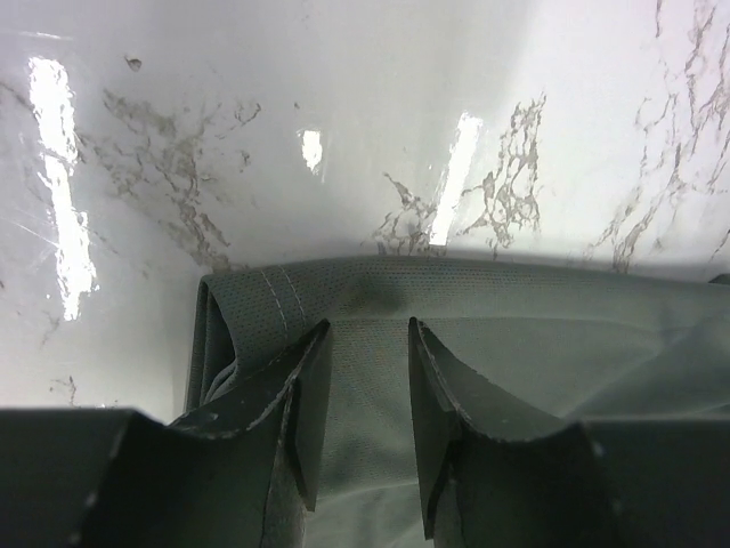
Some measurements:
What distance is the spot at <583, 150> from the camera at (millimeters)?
Maybe 156 mm.
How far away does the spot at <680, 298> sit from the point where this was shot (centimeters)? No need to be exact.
It's 22 cm away.
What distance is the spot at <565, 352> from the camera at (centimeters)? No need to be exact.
21 cm, roughly.
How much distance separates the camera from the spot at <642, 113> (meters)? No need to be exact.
Estimated at 0.16 m.
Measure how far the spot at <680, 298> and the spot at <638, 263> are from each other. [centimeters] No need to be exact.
About 4 cm, straight-line.
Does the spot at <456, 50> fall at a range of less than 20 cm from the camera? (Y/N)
Y.
